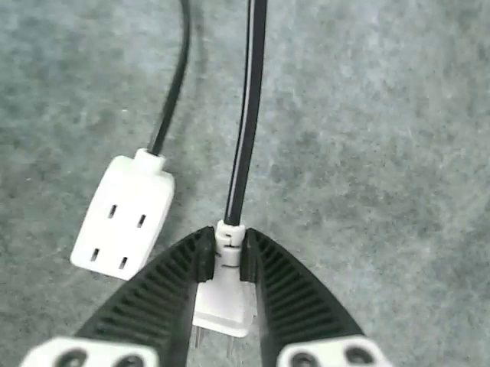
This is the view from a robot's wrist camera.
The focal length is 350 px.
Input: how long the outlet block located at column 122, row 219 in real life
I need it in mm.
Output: 56 millimeters
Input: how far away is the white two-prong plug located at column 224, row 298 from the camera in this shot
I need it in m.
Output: 0.140 meters
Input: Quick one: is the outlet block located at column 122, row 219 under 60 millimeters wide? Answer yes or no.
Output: yes
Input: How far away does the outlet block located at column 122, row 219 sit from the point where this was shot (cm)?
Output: 15.1 centimeters
